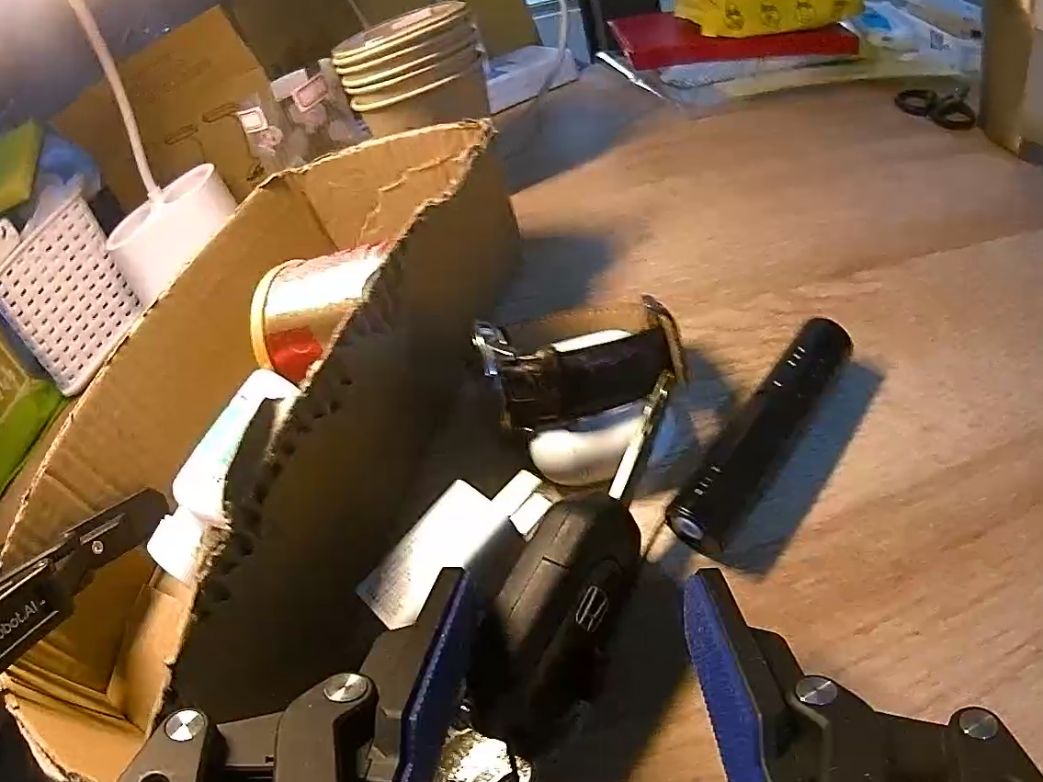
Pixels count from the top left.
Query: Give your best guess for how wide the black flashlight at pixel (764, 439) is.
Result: 0.8 inches
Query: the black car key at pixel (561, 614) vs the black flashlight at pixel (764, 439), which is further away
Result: the black flashlight
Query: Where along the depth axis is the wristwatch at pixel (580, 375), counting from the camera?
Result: 6.3 inches
